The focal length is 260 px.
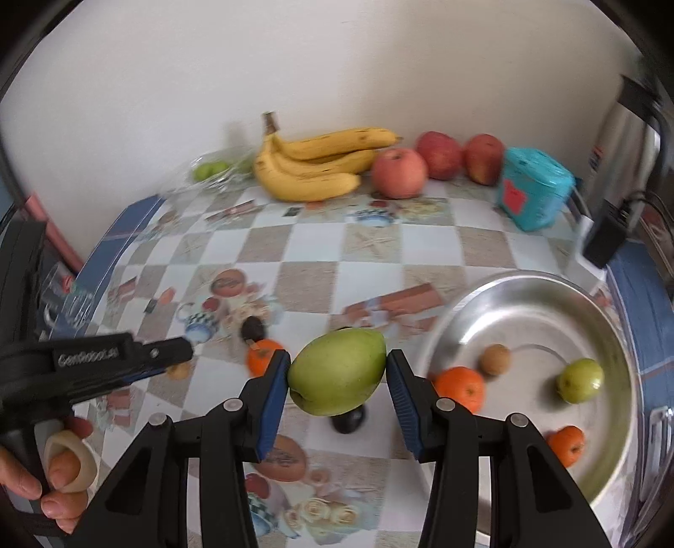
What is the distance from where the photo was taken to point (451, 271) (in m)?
0.24

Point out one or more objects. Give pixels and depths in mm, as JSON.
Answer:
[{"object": "teal box", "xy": [533, 194], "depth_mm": 216}, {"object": "large green pear-like fruit", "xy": [338, 371], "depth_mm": 103}, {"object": "brown fruit", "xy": [496, 359], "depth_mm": 168}, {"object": "steel bowl", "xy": [544, 304], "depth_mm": 189}]

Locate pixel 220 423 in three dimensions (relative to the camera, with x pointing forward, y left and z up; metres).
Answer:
(0.066, 0.035, -0.041)

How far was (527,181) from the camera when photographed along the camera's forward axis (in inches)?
8.35

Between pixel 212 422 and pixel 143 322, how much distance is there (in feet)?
1.03

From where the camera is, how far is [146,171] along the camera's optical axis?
49.1 centimetres

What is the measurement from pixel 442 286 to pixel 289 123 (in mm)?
380

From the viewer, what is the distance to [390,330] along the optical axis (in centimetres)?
22.2

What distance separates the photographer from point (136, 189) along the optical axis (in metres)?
0.54

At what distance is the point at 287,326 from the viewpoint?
243mm

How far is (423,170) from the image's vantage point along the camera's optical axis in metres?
0.29

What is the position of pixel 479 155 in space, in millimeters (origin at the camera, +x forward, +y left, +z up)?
(290, -204, 191)

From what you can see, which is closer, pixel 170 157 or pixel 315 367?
pixel 315 367

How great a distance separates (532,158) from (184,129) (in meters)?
0.62

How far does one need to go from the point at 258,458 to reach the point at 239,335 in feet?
0.65

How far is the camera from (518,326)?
19.4cm

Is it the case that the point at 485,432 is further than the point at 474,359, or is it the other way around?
the point at 474,359

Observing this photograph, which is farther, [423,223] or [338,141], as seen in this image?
[338,141]
